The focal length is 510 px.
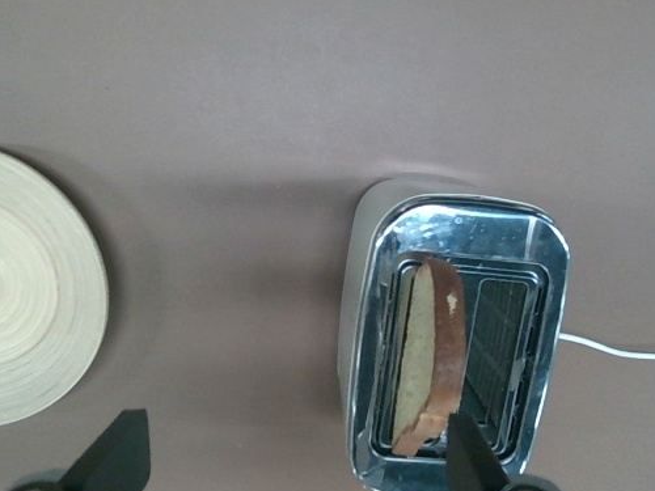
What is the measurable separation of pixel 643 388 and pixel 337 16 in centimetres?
55.4

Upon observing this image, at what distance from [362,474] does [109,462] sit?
1.050 ft

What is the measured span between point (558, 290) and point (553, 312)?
0.059 ft

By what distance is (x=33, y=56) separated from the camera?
19.88 inches

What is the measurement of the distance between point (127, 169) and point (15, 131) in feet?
0.389

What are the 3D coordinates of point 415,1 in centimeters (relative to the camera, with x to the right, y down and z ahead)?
(8.9, -24.5, 50.3)

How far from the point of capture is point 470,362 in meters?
0.448

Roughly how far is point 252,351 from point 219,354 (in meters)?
0.037

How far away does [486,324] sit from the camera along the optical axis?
1.355ft

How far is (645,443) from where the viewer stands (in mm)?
612

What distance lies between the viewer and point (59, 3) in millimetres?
495

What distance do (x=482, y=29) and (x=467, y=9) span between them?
25mm

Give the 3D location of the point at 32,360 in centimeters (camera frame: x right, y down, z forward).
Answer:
(-32.1, 12.5, 55.5)

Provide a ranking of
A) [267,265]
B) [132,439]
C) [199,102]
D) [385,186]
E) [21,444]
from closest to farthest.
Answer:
[132,439], [385,186], [199,102], [267,265], [21,444]

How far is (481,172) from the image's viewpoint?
540mm

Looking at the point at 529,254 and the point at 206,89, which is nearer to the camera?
the point at 529,254

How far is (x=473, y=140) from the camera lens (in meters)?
0.533

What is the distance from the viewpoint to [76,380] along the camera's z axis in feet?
1.774

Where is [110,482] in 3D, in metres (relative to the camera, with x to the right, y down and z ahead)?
(-0.053, 0.058, 0.125)

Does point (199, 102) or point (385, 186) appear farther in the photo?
point (199, 102)

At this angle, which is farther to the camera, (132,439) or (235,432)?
(235,432)

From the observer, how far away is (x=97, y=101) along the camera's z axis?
1.691ft

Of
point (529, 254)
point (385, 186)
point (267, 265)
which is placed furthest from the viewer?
point (267, 265)
